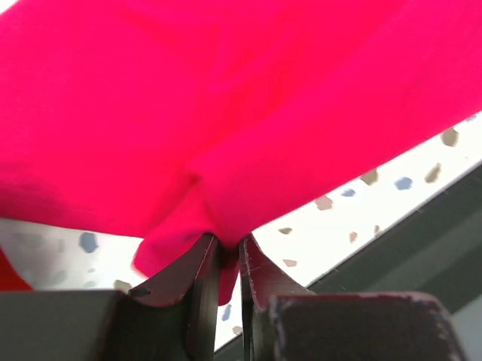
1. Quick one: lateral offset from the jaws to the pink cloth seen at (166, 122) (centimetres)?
left: 4.2
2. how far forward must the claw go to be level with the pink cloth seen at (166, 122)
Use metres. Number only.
0.074
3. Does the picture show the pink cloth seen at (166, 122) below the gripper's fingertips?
no
